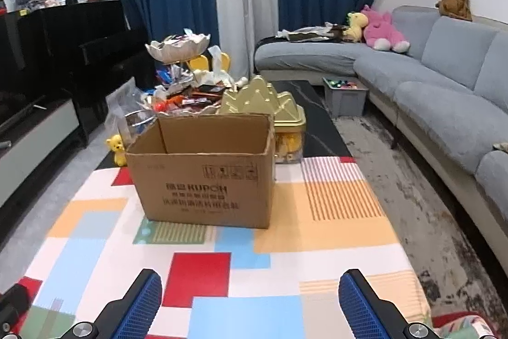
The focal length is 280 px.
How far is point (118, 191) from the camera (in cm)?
60.9
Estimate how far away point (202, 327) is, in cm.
34.1
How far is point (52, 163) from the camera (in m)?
1.55
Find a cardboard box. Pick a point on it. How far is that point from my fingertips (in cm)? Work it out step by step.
Where the fingertips would meet: at (252, 271), depth ≈ 12.9 cm
Cardboard box: at (194, 169), depth ≈ 42.0 cm
Forward = object depth - fingertip depth = 42.0 - 12.9 = 29.1 cm
Right of the fingertips ≈ -8.6 cm
Down from the fingertips ≈ -7.4 cm
Total distance = sqrt(forward^2 + right^2 + down^2) = sqrt(29.1^2 + (-8.6)^2 + (-7.4)^2) = 31.2 cm
